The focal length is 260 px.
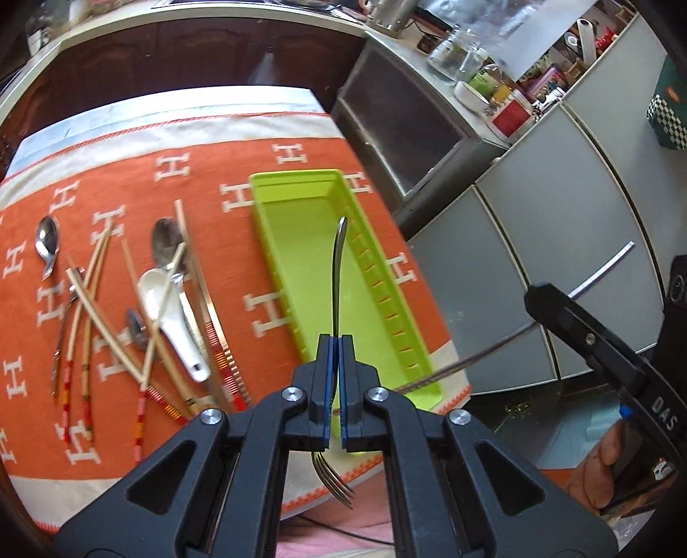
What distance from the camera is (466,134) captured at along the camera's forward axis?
0.55 meters

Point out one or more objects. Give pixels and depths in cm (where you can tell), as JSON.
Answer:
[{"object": "metal fork", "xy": [336, 275]}, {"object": "white ceramic spoon", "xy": [172, 318], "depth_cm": 20.8}, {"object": "lime green tray", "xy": [296, 241], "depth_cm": 30.7}]

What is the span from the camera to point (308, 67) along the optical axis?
79.7 cm

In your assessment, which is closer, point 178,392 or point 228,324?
point 178,392

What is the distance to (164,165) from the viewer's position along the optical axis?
278 mm

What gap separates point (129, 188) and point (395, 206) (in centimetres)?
75.6

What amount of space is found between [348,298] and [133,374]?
24.4 centimetres

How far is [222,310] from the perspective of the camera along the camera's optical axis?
9.54 inches

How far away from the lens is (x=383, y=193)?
882mm

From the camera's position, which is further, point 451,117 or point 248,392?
point 451,117

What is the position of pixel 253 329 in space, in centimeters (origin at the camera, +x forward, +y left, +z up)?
(24.7, 8.2, -5.8)

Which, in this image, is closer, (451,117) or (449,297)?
(451,117)

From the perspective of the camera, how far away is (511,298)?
0.56 metres

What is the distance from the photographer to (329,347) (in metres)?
0.11

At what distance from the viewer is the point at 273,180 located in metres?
0.29

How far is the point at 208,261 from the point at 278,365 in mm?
130

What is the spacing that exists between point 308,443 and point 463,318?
2.451ft

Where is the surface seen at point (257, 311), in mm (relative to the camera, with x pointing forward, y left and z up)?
(256, 79, -42)
